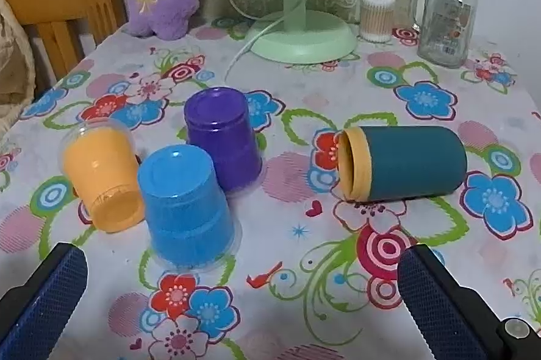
1. If the blue cup @ column 188, row 214 tows the orange cup @ column 99, row 164 behind it, which way is the pair heading in the image, left or right?
[A] left [B] right
B
2. Would shoving the purple plush rabbit leftward bring it closer to the middle of the picture?
[A] yes [B] no
B
3. Moving the orange cup @ column 99, row 164 only sideways to close the gap with the blue cup @ column 188, row 214, does it go right or left?
[A] right [B] left
A
4. If a waterline drawn on the image rose steadily from its bottom edge, which of the purple plush rabbit or the purple cup @ column 218, row 117 would it reach first?
[A] the purple cup [B] the purple plush rabbit
A
